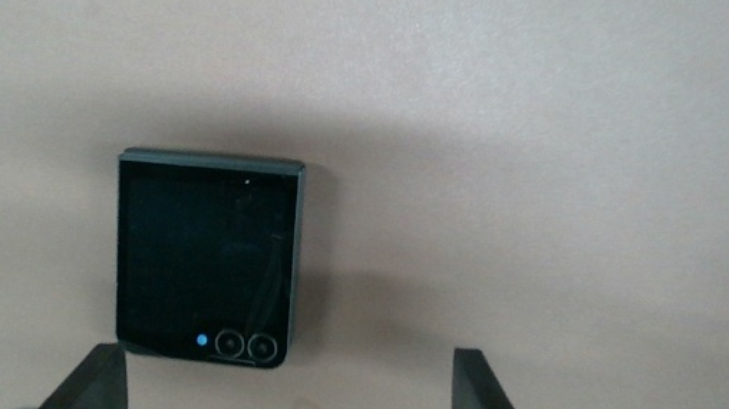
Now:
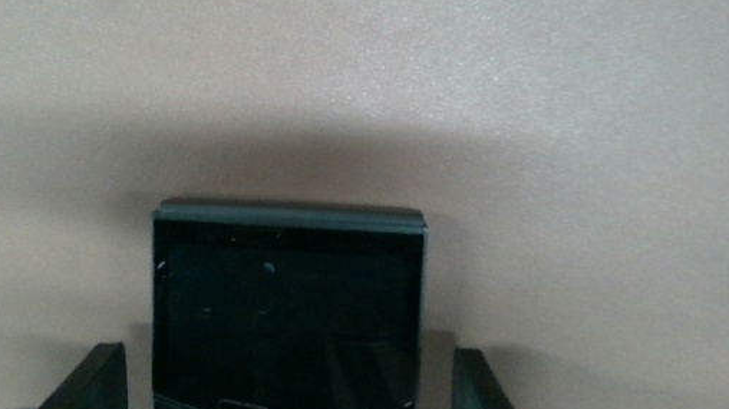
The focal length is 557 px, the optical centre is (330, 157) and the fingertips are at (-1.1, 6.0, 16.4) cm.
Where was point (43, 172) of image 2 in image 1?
[41, 128]
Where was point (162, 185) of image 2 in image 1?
[129, 138]
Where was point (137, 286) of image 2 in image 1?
[106, 207]
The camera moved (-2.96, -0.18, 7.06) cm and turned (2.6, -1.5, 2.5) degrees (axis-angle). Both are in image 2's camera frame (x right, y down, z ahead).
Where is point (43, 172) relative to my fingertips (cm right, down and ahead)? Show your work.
Same point in image 1: (41, 128)
Lens distortion: small
With the camera's turn undone = (41, 128) rotated by (-2.6, 1.5, -2.5) degrees = (59, 166)
Disparity in x = 59 - 43 = 16 px
Pixels from centre = 59 - 330 = -271 px
Depth = (focal length * move right - pixels from centre * move ahead) / disparity = (557 * (-2.96) - (-271) * 7.06) / 16 = (-1648.72 - (-1913.26)) / 16 = 264.54 / 16 = 16.5 cm
Right of the camera = (x - centre x) * depth / focal length = (43 - 330) * 16.5 / 557 = -8.5 cm
Down from the camera = (y - centre y) * depth / focal length = (172 - 157) * 16.5 / 557 = 0.4 cm
Offset = (right, down, depth) - fingertips = (-8.5, 0.4, 16.5) - (-1.1, 6.0, 16.4) = (-7.4, -5.6, 0.1) cm
Between the fingers? no
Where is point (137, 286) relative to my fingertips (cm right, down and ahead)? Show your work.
Same point in image 1: (106, 207)
Lens distortion: small
With the camera's turn undone = (106, 207) rotated by (-2.6, 1.5, -2.5) degrees = (125, 241)
Disparity in y = 241 - 286 = -45 px
Pixels from centre = 241 - 157 = 84 px
Depth = (focal length * move down - pixels from centre * move ahead) / disparity = (557 * (-0.18) - 84 * 7.06) / (-45) = (-100.26 - 593.04) / (-45) = -693.3 / (-45) = 15.4 cm
Right of the camera = (x - centre x) * depth / focal length = (137 - 330) * 15.4 / 557 = -5.3 cm
Down from the camera = (y - centre y) * depth / focal length = (286 - 157) * 15.4 / 557 = 3.6 cm
Offset = (right, down, depth) - fingertips = (-5.3, 3.6, 15.4) - (-1.1, 6.0, 16.4) = (-4.2, -2.4, -1.0) cm
Between the fingers? no
